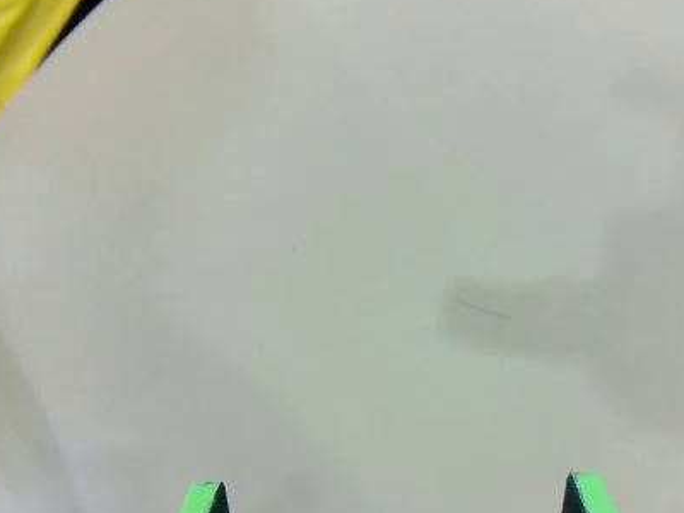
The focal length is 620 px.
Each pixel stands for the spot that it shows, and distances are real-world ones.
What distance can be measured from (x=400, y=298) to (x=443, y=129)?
0.091 metres

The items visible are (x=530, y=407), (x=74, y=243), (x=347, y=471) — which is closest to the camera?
(x=530, y=407)

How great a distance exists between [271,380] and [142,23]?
0.800 ft

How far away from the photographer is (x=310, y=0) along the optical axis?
0.334m

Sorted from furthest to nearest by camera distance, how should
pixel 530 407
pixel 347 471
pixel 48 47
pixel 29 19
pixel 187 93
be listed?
pixel 48 47 → pixel 29 19 → pixel 187 93 → pixel 347 471 → pixel 530 407

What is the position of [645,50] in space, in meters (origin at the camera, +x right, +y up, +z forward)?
(0.148, 0.106, 0.272)

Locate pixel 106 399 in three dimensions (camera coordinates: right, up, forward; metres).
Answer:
(-0.162, -0.094, 0.397)

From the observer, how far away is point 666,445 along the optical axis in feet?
0.903

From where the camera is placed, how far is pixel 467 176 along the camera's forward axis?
0.307 metres

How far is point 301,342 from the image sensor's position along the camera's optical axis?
0.343m

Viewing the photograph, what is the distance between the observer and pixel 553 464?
0.296 meters

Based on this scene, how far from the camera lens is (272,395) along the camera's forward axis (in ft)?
1.151

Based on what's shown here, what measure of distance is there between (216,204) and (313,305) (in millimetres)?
84

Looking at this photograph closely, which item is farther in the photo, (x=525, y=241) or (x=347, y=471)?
(x=347, y=471)

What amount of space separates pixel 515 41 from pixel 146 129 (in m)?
0.227

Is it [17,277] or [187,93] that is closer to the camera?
[187,93]

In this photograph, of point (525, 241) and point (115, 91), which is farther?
point (115, 91)

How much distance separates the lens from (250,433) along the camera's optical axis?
357mm

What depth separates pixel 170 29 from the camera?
0.367 metres

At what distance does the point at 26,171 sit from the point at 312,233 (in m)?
0.236

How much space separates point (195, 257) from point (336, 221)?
0.092m

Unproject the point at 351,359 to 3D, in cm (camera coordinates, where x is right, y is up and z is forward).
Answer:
(0.5, -5.6, 33.3)

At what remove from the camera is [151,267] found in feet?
1.237
